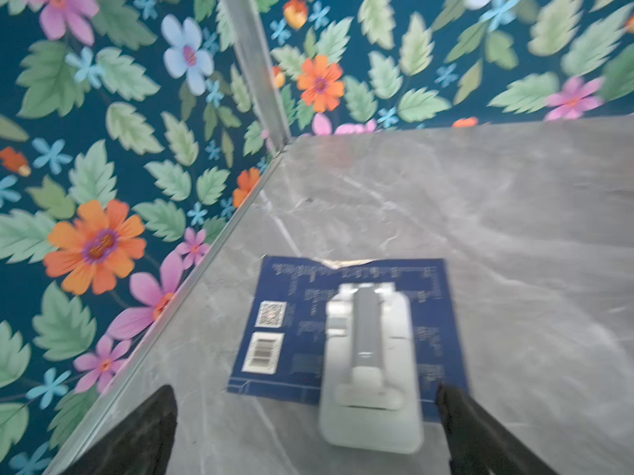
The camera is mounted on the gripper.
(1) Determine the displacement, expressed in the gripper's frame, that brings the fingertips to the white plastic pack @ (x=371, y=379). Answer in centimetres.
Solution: 4.1 centimeters right, 6.7 centimeters down, 6.2 centimeters forward.
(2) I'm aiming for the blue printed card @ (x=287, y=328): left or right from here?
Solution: Left.
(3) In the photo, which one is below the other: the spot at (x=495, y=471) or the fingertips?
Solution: The spot at (x=495, y=471).
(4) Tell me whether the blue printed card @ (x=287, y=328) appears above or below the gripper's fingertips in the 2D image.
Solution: Above.
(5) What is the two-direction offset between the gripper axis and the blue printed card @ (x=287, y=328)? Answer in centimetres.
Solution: 2.0 centimeters left, 8.5 centimeters down.
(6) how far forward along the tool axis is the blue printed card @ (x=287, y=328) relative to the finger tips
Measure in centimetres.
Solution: Approximately 12.7 centimeters.
